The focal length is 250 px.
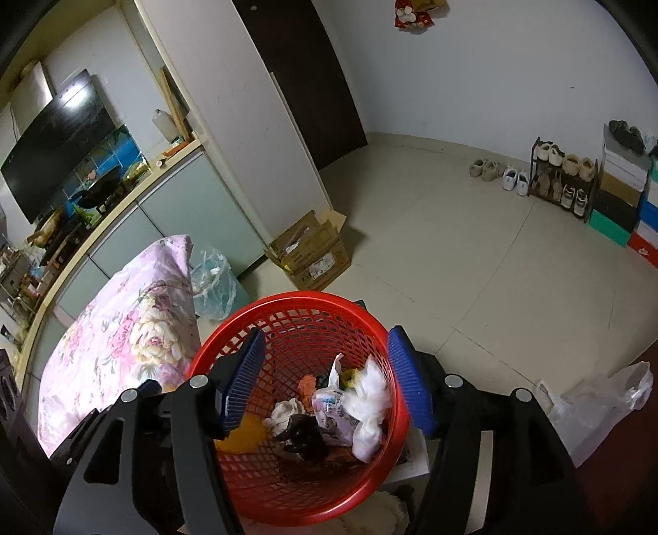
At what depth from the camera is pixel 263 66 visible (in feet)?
2.227

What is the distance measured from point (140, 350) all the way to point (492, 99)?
180.6 centimetres

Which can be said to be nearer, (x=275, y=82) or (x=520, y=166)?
(x=275, y=82)

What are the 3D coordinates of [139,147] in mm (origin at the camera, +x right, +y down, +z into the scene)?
(-1151, -754, 1103)

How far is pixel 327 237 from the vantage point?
1022 millimetres

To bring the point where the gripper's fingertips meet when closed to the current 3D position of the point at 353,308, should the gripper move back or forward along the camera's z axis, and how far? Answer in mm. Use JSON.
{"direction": "forward", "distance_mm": 73}

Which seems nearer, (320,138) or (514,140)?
(514,140)

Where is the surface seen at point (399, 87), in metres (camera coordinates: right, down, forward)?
(0.531, -1.347, 1.448)

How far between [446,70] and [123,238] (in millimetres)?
2010

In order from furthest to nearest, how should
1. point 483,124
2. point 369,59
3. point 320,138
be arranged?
point 320,138, point 369,59, point 483,124

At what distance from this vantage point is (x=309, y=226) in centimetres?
109.9

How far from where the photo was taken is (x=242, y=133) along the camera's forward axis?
2.553 feet

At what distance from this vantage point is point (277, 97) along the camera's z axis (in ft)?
2.545

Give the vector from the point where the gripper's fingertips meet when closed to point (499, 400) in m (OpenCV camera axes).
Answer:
(0.058, 0.008, -0.066)

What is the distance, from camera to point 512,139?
1087 mm

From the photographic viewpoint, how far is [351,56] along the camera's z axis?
147.0 centimetres

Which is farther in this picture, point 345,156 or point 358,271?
point 345,156

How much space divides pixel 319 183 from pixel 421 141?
1.178 meters

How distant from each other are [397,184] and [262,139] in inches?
37.39

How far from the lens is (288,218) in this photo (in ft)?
3.493

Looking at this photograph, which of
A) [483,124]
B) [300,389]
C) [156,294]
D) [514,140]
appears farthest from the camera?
[483,124]

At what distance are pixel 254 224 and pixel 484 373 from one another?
3.813 ft

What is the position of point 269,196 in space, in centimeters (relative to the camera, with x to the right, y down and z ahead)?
(-23.0, -29.6, 96.6)

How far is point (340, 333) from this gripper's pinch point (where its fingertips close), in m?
0.115

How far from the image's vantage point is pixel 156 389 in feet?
0.464

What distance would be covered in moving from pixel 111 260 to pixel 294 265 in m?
0.893

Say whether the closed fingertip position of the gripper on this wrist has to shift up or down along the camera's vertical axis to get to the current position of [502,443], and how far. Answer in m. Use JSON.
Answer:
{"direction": "down", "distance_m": 0.019}
